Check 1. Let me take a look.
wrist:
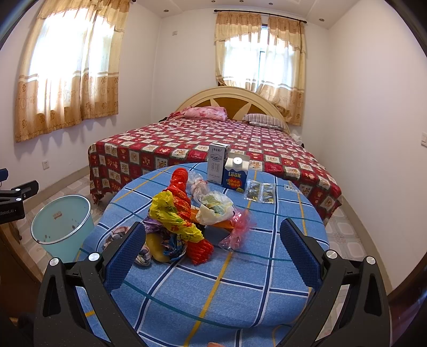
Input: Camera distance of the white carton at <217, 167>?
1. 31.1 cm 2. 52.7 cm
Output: 2
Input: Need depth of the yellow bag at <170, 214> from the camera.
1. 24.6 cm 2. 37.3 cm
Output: 1
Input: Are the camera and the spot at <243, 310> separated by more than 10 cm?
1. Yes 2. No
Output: 1
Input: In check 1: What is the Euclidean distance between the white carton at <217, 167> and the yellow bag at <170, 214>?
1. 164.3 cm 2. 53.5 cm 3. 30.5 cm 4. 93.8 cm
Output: 3
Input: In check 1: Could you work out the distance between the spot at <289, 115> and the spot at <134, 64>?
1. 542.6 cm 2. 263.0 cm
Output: 2
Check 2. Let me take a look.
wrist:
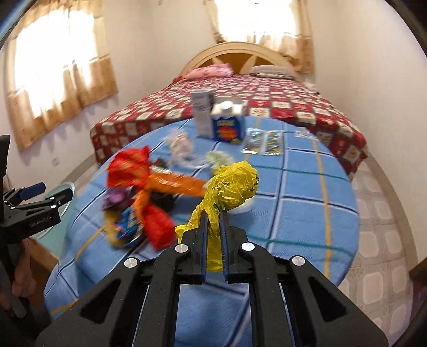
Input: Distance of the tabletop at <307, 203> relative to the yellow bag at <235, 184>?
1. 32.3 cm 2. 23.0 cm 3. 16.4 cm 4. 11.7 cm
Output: 3
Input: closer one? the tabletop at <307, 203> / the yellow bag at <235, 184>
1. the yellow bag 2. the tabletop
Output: 1
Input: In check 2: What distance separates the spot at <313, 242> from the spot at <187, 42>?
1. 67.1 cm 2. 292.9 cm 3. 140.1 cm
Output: 2
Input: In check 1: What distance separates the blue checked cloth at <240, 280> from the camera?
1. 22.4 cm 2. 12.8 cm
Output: 1
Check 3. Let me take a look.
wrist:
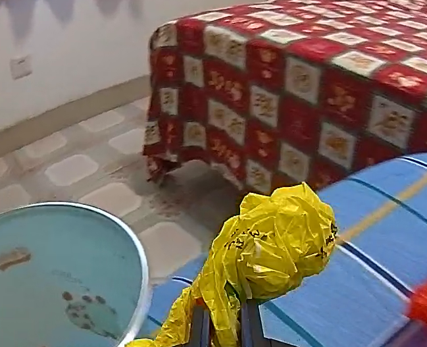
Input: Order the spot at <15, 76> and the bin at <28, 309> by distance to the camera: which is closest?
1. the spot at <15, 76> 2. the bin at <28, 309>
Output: 2
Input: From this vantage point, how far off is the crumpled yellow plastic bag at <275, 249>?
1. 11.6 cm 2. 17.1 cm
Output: 1
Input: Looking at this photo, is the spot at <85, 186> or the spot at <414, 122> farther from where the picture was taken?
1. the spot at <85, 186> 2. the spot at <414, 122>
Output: 1
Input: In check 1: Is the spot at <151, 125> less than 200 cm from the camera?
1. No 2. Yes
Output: 2
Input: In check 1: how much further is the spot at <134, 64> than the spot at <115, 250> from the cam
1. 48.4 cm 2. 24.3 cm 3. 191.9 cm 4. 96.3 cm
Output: 3
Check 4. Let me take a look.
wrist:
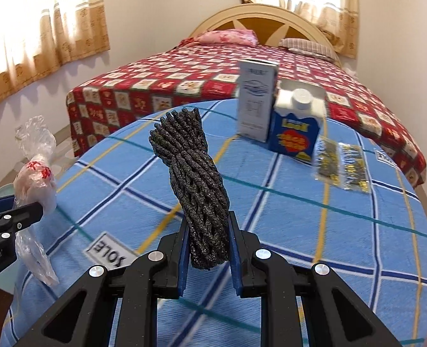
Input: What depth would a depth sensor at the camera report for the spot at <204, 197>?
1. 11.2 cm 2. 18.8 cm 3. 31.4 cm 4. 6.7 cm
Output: 1
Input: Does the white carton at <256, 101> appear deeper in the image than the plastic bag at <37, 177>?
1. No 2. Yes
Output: 2
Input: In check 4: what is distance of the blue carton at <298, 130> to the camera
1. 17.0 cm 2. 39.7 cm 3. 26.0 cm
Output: 3
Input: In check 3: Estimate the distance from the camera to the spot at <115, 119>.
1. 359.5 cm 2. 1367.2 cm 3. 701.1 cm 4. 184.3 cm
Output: 4
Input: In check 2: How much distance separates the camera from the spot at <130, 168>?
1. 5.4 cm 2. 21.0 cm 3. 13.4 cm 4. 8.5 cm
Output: 2
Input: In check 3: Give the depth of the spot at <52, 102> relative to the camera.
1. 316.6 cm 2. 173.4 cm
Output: 2
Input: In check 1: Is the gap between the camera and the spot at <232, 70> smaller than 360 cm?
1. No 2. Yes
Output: 2
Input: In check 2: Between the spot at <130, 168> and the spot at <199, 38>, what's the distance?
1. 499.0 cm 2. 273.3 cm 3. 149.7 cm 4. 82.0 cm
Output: 2
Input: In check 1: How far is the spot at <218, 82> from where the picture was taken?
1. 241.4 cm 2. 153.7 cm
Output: 1
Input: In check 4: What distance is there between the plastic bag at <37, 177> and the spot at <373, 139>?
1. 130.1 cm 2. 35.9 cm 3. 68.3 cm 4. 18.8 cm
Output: 3
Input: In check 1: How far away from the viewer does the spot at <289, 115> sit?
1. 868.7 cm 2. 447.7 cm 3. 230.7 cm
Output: 3
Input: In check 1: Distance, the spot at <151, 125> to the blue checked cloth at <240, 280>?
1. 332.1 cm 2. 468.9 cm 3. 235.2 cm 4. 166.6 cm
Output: 4
